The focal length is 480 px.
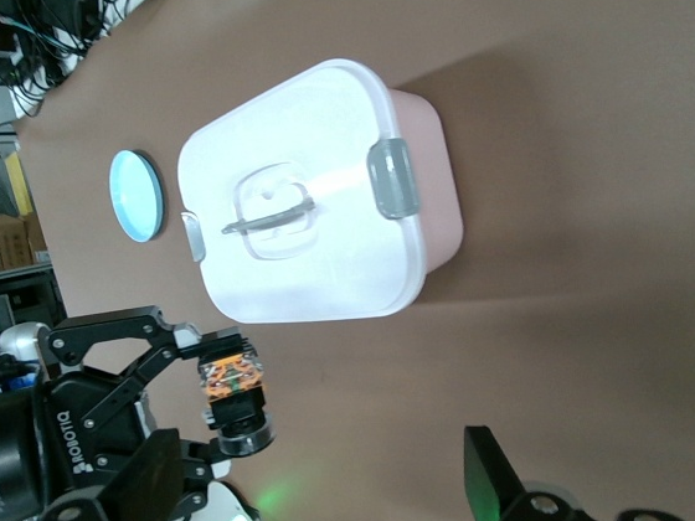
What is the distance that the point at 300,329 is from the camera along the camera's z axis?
0.758 metres

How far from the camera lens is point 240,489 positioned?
100.1 cm

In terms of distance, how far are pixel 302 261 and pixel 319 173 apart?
0.309 feet

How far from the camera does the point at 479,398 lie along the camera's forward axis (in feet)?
1.885

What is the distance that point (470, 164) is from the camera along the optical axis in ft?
1.697

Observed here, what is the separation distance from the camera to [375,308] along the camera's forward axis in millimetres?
446

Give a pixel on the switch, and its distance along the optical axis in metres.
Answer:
[230, 382], 0.292 metres

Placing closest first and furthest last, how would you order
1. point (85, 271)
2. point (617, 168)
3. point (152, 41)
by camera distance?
point (617, 168)
point (152, 41)
point (85, 271)

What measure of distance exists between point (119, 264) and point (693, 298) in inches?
43.43

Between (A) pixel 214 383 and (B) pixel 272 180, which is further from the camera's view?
(B) pixel 272 180

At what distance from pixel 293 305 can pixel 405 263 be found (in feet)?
0.521

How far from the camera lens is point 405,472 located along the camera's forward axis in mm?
681

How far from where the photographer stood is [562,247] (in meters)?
0.474

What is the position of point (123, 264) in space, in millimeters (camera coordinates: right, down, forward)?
(-519, 10, 1115)

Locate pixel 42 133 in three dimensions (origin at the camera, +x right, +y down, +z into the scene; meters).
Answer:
(-0.797, -0.333, 1.256)

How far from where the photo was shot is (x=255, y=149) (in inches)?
19.92

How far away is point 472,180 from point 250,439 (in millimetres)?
356

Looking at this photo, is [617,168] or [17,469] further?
[617,168]
